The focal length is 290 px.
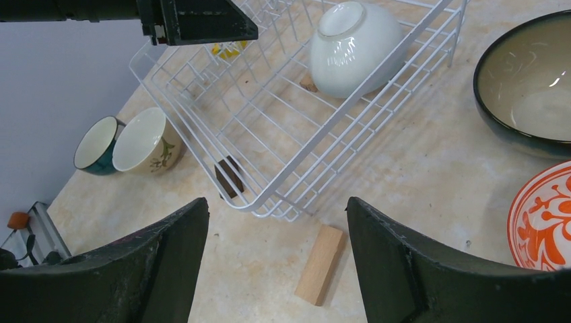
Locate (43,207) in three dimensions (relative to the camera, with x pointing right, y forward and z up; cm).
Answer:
(-54.7, 64.9, -10.0)

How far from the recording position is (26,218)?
641 mm

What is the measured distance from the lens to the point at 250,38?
0.911ft

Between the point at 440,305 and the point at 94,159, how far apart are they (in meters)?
0.592

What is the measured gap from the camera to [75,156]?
539mm

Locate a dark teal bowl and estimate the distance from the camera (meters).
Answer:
[95,144], 0.539 meters

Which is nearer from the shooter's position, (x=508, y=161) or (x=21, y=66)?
(x=508, y=161)

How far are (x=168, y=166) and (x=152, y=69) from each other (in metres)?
0.355

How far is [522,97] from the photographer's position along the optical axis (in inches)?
10.57

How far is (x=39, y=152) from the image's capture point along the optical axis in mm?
640

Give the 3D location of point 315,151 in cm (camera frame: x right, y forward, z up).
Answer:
(3.7, 36.7, 1.6)

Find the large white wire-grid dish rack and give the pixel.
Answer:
[269,155]

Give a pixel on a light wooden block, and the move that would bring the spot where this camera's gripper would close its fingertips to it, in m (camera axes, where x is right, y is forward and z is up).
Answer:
(322, 264), offset (0.040, 0.135, -0.078)

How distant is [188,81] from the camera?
1.960ft

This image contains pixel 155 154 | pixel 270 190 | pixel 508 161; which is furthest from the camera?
pixel 155 154

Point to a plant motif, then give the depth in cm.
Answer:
[163,155], 44.5 cm

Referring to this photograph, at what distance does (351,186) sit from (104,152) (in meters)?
0.424

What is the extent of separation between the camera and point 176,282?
0.335ft

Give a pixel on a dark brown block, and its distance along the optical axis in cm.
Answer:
[231, 176], 40.0 cm

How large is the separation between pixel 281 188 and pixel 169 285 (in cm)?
27.1

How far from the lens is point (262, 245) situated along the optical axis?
0.342 m

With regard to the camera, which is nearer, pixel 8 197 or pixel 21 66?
pixel 21 66
